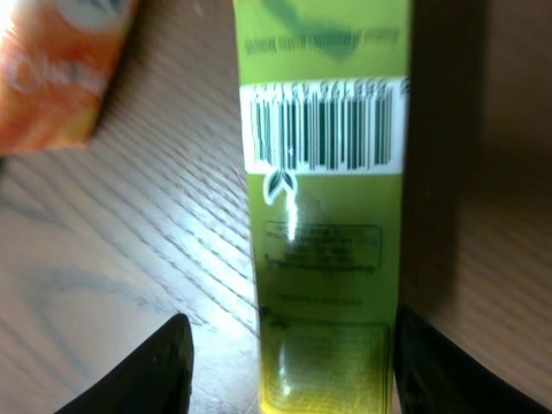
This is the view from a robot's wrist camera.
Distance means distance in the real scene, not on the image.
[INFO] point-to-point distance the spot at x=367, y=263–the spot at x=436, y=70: 78 millimetres
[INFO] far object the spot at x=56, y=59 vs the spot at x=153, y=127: The spot at x=153, y=127
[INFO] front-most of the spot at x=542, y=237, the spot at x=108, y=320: The spot at x=542, y=237
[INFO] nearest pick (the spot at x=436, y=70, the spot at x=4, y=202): The spot at x=436, y=70
